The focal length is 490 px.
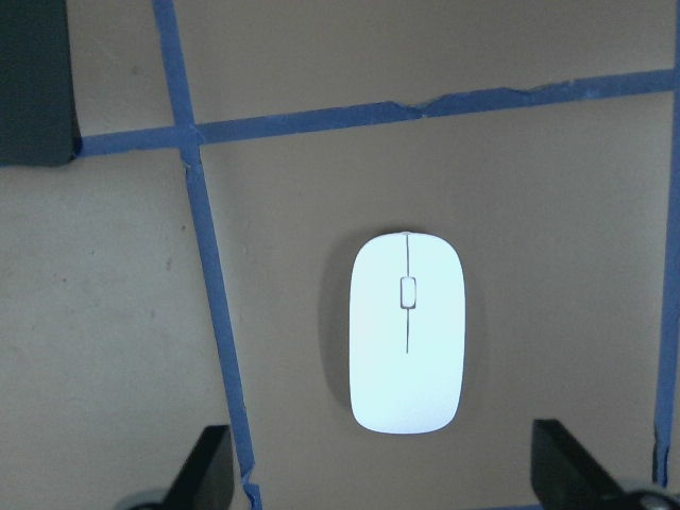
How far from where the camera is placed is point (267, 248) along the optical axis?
0.258 m

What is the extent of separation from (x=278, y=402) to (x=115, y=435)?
10.2 centimetres

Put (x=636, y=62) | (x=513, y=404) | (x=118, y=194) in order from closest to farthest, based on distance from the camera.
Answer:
(x=636, y=62) < (x=118, y=194) < (x=513, y=404)

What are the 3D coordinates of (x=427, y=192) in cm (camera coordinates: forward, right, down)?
(24.7, 4.1, -3.0)

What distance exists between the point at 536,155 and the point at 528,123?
0.052 ft

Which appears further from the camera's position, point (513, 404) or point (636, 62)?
point (513, 404)

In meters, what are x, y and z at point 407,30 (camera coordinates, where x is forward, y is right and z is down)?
(0.228, 0.028, -0.103)

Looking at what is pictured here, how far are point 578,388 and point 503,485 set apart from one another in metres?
0.075

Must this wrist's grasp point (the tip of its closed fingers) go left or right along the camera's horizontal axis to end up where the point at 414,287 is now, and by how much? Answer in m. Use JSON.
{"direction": "right", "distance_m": 0.022}

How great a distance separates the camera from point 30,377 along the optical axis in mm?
283

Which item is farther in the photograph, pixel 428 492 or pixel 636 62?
pixel 428 492

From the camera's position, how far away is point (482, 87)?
23.3cm

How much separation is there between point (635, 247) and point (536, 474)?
15.7 cm

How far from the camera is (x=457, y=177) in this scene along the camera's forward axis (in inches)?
9.63

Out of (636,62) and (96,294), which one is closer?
(636,62)

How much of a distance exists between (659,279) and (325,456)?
0.208 m

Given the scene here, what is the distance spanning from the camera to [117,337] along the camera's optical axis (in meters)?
0.274

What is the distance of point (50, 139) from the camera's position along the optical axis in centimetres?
24.4

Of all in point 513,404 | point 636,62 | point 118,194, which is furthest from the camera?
point 513,404

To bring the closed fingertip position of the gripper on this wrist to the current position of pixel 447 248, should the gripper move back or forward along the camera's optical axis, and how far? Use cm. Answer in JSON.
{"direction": "forward", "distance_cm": 8.2}

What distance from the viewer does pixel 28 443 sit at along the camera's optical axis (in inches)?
11.60

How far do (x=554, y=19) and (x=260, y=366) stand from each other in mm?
229

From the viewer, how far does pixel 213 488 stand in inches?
4.89

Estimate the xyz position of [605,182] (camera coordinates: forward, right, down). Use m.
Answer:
(0.243, 0.128, -0.034)

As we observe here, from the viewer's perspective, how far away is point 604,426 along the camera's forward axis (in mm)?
278

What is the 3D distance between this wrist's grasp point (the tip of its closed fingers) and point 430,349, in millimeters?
92

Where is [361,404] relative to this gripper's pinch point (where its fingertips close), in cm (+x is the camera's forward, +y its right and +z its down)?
(10.1, -0.3, 2.1)
